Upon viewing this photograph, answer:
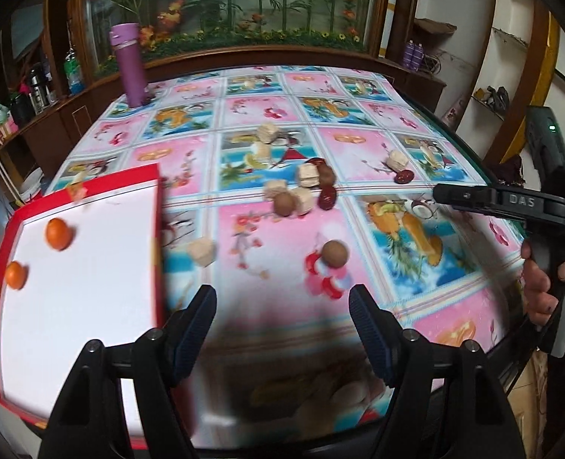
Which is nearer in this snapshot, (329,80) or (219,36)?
(329,80)

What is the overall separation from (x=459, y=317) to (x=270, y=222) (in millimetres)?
202

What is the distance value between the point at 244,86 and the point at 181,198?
1.225 feet

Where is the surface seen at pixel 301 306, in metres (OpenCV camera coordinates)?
(0.014, 0.057, 0.165)

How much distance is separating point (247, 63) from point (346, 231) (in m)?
1.247

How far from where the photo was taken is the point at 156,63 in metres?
0.859

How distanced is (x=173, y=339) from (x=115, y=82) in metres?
1.483

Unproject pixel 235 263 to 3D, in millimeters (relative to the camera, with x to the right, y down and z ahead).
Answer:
(-38, 28, 186)

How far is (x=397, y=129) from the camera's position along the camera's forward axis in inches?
14.40

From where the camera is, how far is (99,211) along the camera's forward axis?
202 millimetres

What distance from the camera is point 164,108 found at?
379mm

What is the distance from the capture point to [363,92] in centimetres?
47.8

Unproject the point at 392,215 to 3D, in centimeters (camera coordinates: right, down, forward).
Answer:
(11.9, -1.5, 23.0)

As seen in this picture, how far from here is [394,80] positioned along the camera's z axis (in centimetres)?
114.1

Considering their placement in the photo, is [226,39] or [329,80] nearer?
[329,80]

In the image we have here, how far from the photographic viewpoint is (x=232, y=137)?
0.302 meters

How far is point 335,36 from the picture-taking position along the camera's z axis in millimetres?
1014

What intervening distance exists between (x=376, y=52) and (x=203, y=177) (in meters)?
1.527

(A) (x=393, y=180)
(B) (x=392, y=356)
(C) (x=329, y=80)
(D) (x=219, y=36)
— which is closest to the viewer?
(B) (x=392, y=356)

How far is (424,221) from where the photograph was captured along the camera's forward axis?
22.8 centimetres

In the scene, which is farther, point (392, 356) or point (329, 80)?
point (329, 80)

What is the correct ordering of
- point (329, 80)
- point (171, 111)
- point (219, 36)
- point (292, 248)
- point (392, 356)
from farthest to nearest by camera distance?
1. point (219, 36)
2. point (329, 80)
3. point (171, 111)
4. point (292, 248)
5. point (392, 356)

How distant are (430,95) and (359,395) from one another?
5.987 feet
